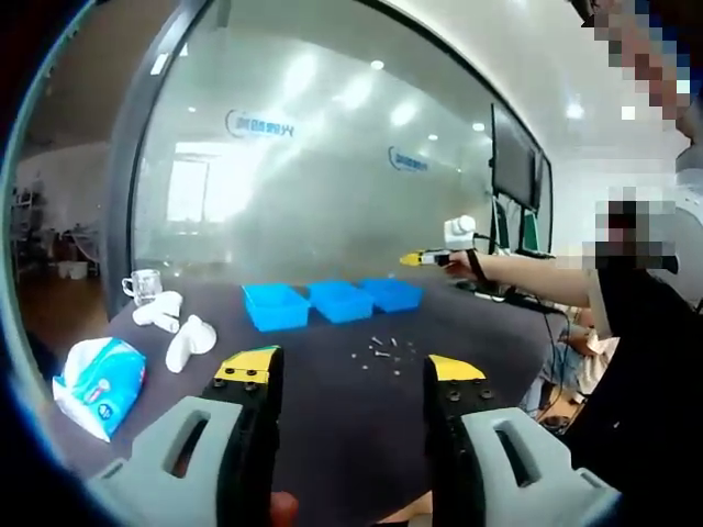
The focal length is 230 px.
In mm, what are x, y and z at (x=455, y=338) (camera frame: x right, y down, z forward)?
(207, 179, 442)

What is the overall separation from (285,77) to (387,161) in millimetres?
531

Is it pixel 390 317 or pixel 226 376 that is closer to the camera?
pixel 226 376

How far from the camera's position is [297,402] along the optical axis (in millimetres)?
238

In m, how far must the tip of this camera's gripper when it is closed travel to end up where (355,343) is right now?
0.314

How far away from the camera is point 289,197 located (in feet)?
2.359

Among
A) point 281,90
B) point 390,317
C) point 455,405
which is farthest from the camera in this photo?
point 281,90

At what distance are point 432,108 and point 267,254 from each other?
1.066m

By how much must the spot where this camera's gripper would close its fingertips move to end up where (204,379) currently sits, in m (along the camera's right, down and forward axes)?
(-0.207, 0.121, 0.111)

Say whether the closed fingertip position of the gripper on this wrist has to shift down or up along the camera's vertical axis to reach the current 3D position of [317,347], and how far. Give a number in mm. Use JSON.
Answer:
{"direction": "down", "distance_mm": 113}

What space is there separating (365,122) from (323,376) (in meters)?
0.871

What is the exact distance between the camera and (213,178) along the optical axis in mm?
580

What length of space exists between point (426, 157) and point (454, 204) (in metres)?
0.316

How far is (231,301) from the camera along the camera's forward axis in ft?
1.775

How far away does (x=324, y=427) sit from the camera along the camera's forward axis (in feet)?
0.663

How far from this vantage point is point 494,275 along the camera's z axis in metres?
0.434

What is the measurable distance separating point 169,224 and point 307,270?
492 mm

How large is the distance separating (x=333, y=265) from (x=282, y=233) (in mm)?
221

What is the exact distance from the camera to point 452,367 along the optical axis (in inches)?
3.50

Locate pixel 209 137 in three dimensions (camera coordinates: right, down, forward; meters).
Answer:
(-0.454, -0.357, 0.543)

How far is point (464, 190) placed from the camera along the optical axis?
1216 millimetres

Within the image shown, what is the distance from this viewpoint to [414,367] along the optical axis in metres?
0.340

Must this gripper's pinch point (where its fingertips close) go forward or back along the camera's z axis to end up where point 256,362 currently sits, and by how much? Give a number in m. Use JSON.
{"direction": "back", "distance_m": 0.034}

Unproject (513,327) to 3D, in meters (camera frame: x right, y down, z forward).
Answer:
(0.403, 0.189, 0.483)

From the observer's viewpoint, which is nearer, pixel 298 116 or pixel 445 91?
pixel 298 116

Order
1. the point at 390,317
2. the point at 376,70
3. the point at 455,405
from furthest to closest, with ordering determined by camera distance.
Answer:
the point at 376,70 → the point at 390,317 → the point at 455,405

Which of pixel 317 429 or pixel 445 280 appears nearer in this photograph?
pixel 317 429
